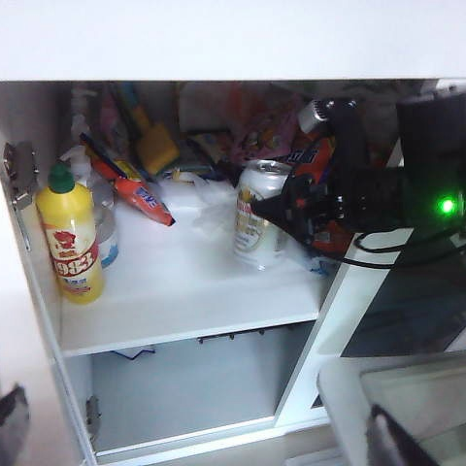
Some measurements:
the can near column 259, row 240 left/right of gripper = right
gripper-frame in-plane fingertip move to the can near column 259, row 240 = right: 3.5 cm; down: 17.4 cm
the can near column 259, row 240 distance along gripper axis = 37.9 cm
